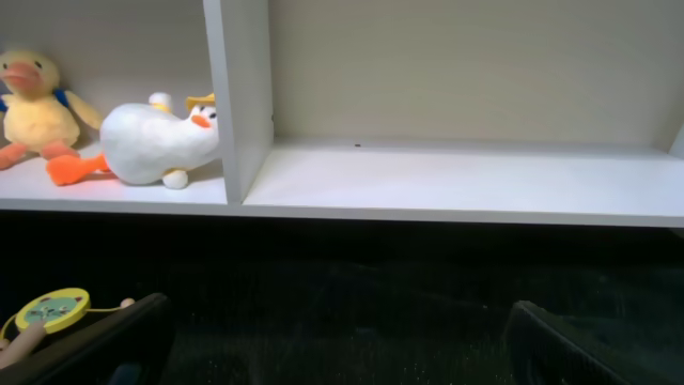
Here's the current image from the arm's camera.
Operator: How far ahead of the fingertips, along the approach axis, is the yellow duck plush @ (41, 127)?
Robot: 11.0 inches.
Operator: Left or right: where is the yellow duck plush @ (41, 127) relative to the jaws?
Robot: Left.
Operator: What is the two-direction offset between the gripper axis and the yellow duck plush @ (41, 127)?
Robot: Left by 12.7 inches, down by 1.5 inches.
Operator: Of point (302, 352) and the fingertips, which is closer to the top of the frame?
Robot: The fingertips.
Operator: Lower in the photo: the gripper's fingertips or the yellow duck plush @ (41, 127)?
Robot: The gripper's fingertips.
